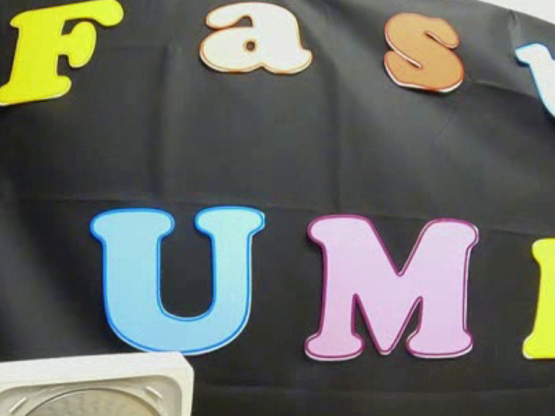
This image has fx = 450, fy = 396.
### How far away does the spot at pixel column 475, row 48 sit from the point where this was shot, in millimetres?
About 917 mm

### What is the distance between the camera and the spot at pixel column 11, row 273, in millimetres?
About 733 mm

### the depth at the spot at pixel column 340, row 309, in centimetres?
About 78.6 cm

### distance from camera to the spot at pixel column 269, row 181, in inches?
About 32.7 in

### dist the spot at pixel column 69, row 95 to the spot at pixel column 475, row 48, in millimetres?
About 912 mm

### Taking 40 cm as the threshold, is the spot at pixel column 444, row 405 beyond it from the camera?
Yep

